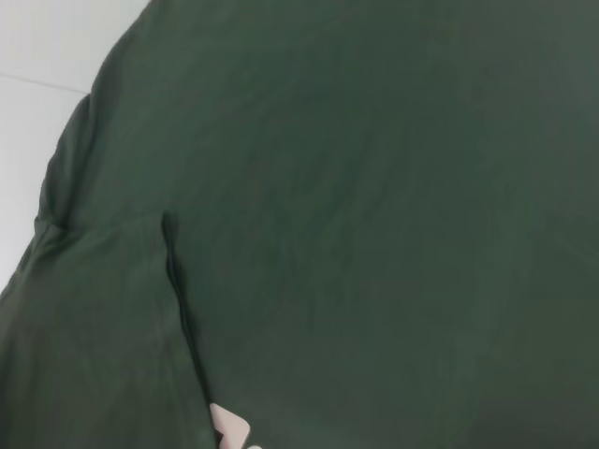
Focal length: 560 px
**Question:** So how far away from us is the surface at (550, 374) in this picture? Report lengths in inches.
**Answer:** 11.5 inches

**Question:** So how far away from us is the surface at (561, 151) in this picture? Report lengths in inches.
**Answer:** 14.0 inches

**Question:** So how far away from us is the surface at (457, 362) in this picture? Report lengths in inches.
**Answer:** 12.1 inches

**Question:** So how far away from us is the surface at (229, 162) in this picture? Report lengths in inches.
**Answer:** 16.6 inches

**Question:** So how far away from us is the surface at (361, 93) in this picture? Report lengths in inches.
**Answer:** 16.6 inches

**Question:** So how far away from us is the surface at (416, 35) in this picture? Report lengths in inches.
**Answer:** 17.2 inches

